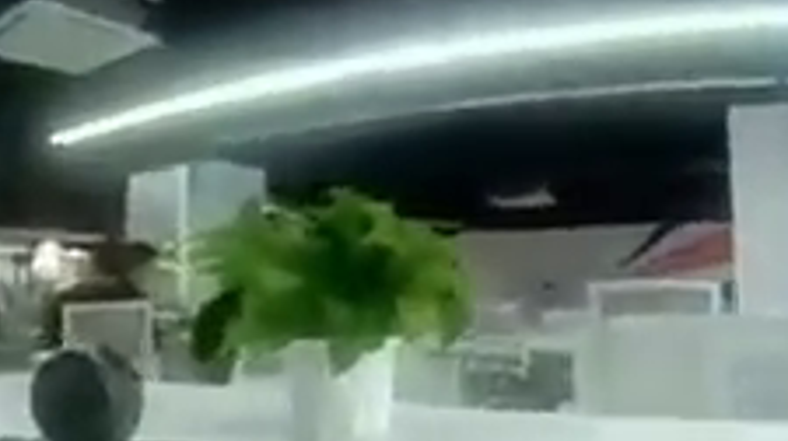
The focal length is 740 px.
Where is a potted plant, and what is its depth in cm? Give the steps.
Pixel: (334, 281)
Endpoints: (229, 226), (393, 351)
Size in the image = sqrt((393 - 229)**2 + (351 - 226)**2) = 206 px
Real size ~ 26.3 cm
Distance from the camera = focal length * real size / size in the image = 740 * 26.3 / 206 = 94.5 cm
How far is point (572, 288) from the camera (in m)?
4.949
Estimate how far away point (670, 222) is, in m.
4.758
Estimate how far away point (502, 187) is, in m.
5.021
